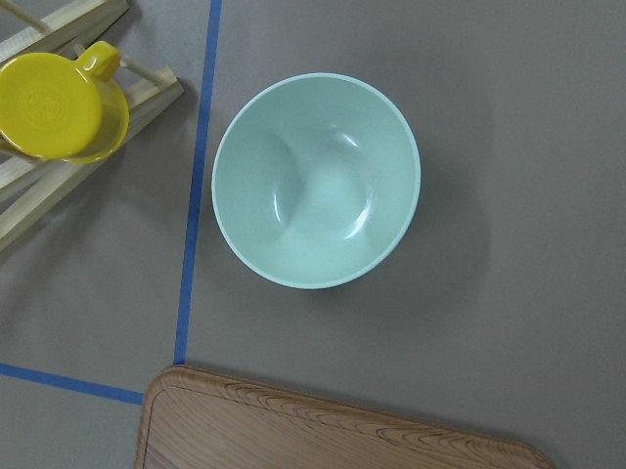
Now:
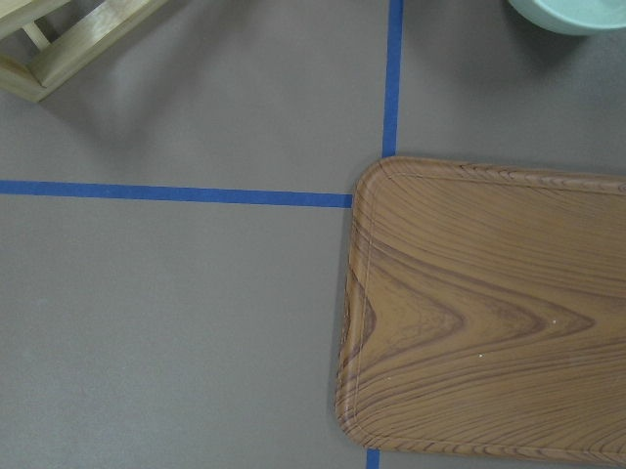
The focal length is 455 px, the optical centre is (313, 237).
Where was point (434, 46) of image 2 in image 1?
[220, 268]
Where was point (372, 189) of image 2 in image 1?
[150, 398]
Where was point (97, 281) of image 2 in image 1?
out of view
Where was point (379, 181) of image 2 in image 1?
[155, 391]
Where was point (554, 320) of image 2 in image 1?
out of view
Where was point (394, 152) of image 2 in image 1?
[183, 360]
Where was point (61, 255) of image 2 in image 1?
out of view
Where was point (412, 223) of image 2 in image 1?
[179, 434]
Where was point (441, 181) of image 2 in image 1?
[207, 398]
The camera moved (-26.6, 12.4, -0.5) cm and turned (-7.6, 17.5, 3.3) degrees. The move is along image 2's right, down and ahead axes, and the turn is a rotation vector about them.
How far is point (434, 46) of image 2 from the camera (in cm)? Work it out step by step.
In image 1: (220, 268)
Lens distortion: small
Without the rotation = (220, 268) rotated by (7.6, -17.5, -3.3) degrees = (61, 217)
Parallax in x = 61 − 434 = -373 px
Pixels from centre = 61 − 313 = -252 px
Depth = (focal length × move right − pixels from centre × move ahead) / parallax = (455 × (-26.6) − (-252) × (-0.5)) / (-373) = (-12103 − 126) / (-373) = -12229 / (-373) = 32.8 cm
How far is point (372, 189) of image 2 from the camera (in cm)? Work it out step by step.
In image 1: (150, 398)
Lens distortion: small
Without the rotation = (150, 398) rotated by (7.6, -17.5, -3.3) degrees = (-11, 368)
Parallax in x = -11 − 372 = -383 px
Pixels from centre = -11 − 313 = -324 px
Depth = (focal length × move right − pixels from centre × move ahead) / parallax = (455 × (-26.6) − (-324) × (-0.5)) / (-383) = (-12103 − 162) / (-383) = -12265 / (-383) = 32.0 cm
